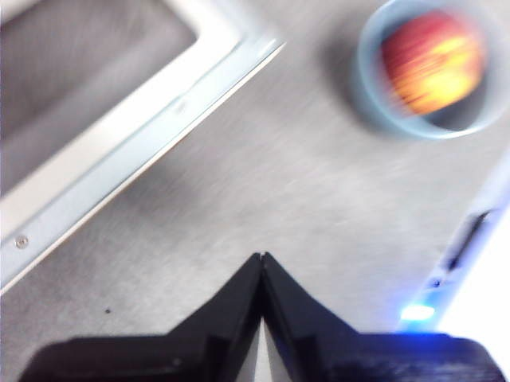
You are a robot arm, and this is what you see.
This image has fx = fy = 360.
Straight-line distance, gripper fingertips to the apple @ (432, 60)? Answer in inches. 8.9 in
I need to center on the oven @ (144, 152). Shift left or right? left
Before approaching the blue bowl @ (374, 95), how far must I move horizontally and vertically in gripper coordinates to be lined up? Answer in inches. 3.5 in right; 1.6 in up
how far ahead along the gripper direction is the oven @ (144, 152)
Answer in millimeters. 123 mm
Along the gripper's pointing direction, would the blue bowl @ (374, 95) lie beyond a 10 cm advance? yes
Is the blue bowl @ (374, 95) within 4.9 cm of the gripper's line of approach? no
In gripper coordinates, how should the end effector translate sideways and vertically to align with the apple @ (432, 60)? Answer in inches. 4.9 in right; 2.7 in up
